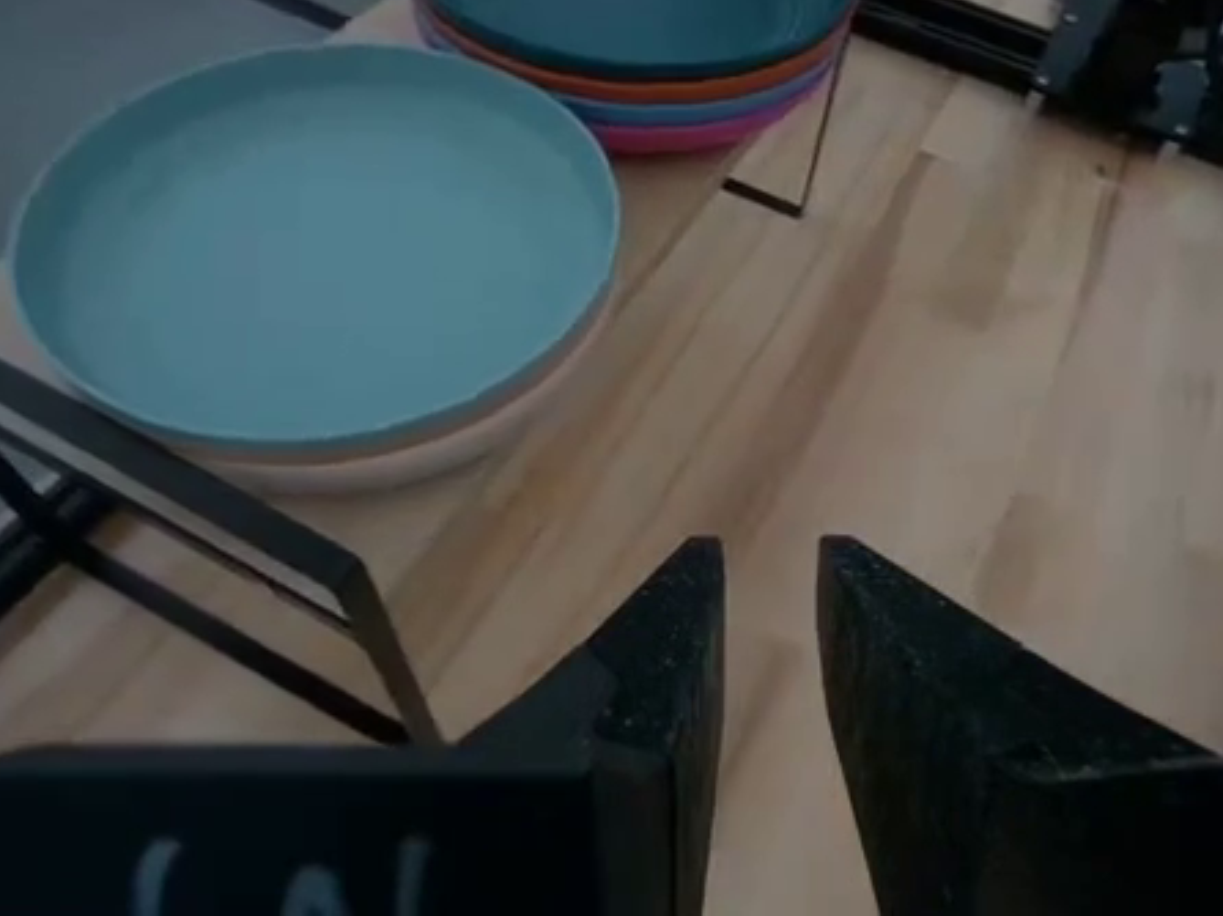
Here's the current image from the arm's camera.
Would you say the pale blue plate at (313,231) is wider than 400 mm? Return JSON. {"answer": false}
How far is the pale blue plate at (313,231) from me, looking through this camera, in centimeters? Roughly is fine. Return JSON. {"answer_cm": 30}
